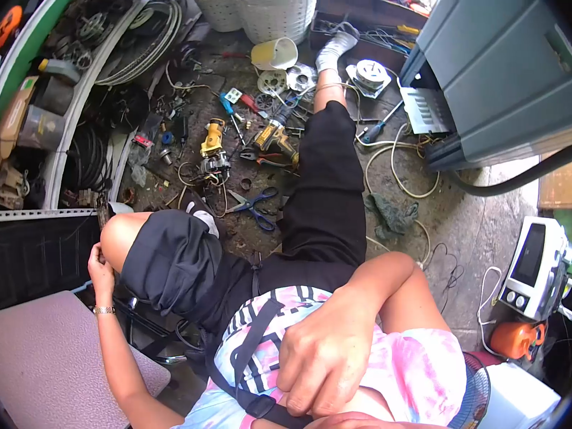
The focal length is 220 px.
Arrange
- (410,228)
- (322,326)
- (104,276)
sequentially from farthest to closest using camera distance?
(410,228), (104,276), (322,326)

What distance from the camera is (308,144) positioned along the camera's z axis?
0.536m

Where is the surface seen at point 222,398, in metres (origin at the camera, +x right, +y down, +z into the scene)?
(-0.071, 0.212, 0.180)

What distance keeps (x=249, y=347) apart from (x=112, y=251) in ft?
0.964

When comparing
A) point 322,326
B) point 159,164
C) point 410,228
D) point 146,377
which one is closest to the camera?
point 322,326

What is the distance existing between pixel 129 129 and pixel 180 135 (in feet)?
0.889

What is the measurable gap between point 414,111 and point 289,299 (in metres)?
0.698

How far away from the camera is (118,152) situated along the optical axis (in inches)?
29.36

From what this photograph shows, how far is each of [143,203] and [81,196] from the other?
31.6cm

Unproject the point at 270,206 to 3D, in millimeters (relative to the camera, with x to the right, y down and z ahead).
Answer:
(-52, -29, 768)

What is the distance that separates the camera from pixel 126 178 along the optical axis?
2.677 ft

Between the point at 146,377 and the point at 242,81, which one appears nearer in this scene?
the point at 146,377

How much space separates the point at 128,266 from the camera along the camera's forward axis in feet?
1.011

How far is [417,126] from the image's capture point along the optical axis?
1.972 ft

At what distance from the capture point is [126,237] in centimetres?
30.8

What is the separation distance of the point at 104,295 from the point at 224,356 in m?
0.299

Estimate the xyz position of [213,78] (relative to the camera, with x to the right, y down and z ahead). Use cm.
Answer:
(-29.8, -57.0, 75.9)

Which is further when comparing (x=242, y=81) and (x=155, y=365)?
(x=242, y=81)

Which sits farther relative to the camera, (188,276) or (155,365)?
(155,365)

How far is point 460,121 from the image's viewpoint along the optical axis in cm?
42.2

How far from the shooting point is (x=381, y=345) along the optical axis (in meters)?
0.200

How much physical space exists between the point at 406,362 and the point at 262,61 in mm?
943

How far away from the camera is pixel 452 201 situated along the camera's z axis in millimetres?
695
